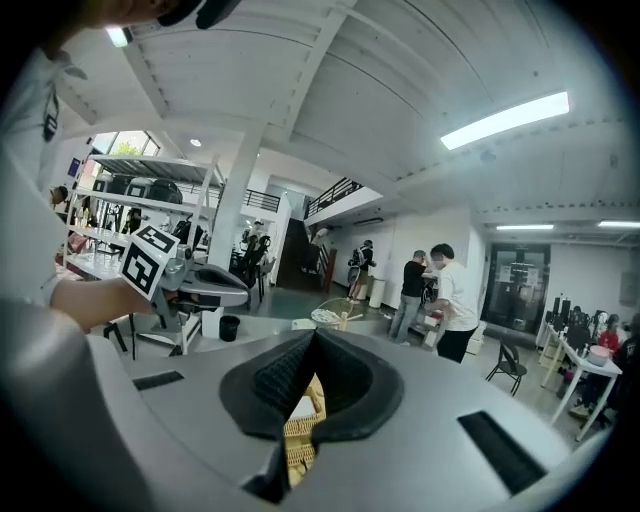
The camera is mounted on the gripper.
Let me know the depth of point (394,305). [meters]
Around 3.354 m.

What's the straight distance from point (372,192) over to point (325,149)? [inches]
58.0 in

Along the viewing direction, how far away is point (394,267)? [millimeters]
3598 mm or so.

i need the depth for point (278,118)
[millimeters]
Its depth is about 1517 mm.

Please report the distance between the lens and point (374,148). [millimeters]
It's 1782 mm away.

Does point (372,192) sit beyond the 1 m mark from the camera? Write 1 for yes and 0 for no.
1

